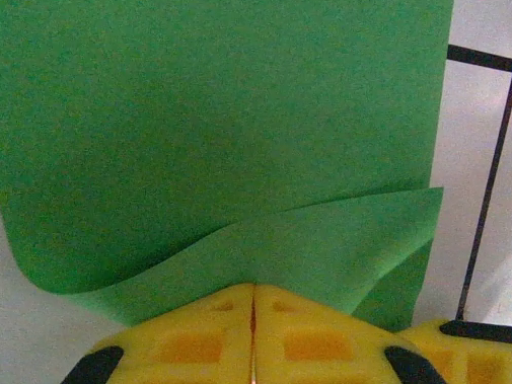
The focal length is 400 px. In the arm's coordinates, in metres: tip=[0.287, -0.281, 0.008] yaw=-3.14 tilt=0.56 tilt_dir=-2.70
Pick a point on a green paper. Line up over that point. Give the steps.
Green paper: pixel (188, 74)
Spot straight below the gripper: (249, 301)
Gap right in the picture ≈ -0.014 m
Gap up in the picture ≈ 0.053 m
Picture right, in the arm's axes = (cos(yaw), sin(yaw)) = (cos(-3.14), sin(-3.14)) = (-1.000, -0.002)
Picture up, in the arm's axes = (-sin(yaw), cos(yaw)) = (0.002, -1.000)
Move = gap right * picture right + gap up * picture up = -0.014 * (-1.000, -0.002) + 0.053 * (0.002, -1.000) = (0.014, -0.053) m
New position = tip + move = (0.287, -0.281) + (0.014, -0.053) = (0.301, -0.334) m
Length of the move = sqrt(0.014^2 + (-0.053)^2) = 0.055 m
Lined up before moving (within 0.02 m)? 0.055 >= 0.02, so no
